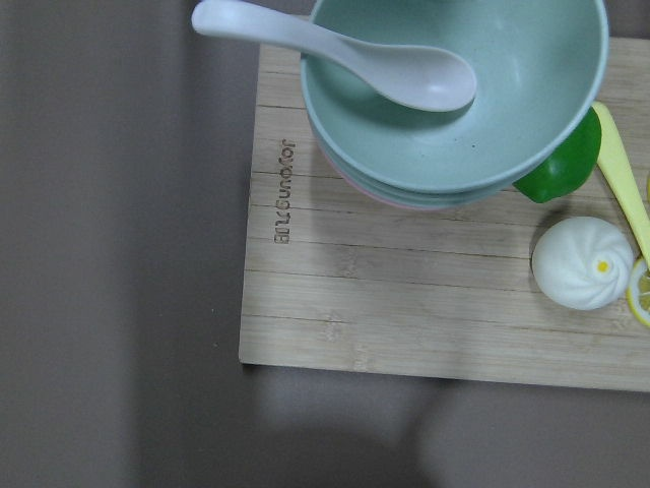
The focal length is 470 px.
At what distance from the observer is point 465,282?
0.323 metres

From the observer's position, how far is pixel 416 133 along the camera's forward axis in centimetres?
26.5

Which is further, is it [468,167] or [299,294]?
[299,294]

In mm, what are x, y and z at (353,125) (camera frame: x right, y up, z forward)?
(15, 63, 254)

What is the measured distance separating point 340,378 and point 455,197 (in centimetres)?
16.8

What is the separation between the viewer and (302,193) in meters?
0.321

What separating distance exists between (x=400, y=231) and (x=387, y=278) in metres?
0.033

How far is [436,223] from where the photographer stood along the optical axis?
322 millimetres

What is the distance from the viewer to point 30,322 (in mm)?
335

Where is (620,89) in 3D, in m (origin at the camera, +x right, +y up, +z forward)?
(0.201, 0.104, 0.320)

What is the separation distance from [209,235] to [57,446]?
0.617 ft

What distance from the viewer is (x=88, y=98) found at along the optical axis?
332mm

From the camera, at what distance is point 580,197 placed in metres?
0.322

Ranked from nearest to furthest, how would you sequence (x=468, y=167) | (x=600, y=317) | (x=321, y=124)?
(x=321, y=124), (x=468, y=167), (x=600, y=317)

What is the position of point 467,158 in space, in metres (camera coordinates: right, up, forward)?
(0.076, 0.045, 0.252)

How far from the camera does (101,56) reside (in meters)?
0.332

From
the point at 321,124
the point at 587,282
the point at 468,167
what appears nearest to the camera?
the point at 321,124

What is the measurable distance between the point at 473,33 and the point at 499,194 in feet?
0.363

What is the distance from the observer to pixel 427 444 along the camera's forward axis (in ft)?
1.091

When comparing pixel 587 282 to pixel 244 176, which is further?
pixel 244 176

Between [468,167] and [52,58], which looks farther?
[52,58]

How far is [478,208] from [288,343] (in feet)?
0.524

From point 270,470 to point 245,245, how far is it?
161 mm
